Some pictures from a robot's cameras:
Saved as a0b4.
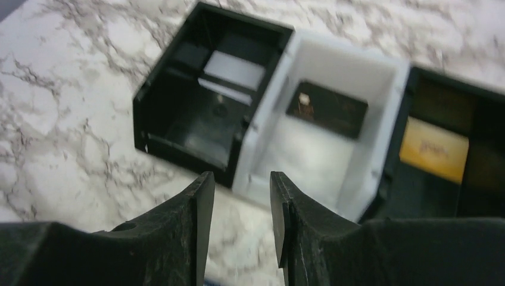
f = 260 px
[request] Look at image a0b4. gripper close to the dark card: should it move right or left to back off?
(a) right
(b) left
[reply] b
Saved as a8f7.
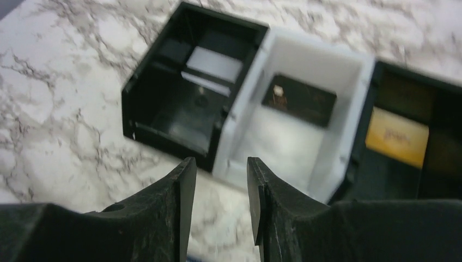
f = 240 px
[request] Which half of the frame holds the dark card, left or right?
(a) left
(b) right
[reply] b
